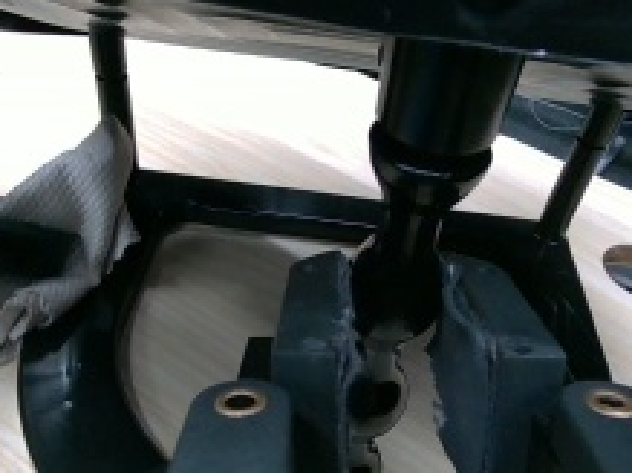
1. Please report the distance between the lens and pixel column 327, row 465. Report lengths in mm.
81 mm
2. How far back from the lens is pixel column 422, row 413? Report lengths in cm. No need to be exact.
28 cm
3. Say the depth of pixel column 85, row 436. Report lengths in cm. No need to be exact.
24 cm
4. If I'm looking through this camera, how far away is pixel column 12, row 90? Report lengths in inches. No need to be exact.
18 in
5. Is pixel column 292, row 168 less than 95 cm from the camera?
Yes
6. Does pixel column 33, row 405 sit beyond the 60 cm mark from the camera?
No
